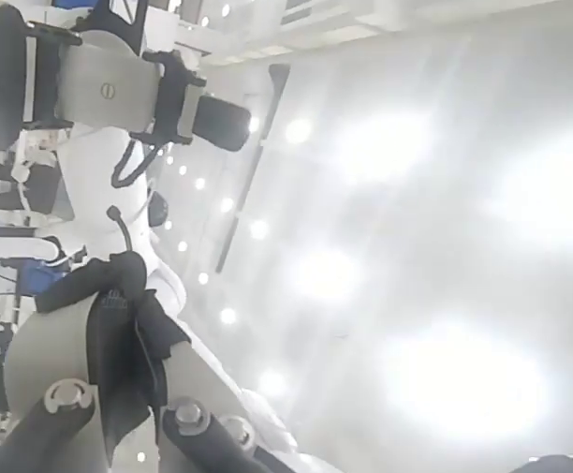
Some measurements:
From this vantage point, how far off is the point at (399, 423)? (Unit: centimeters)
419.9
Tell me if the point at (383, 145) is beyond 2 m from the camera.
Yes
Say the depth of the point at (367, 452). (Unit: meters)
4.274
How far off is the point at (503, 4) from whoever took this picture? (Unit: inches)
197.5
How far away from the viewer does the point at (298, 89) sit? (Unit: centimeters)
622.0
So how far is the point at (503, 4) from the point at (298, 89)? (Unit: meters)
2.083
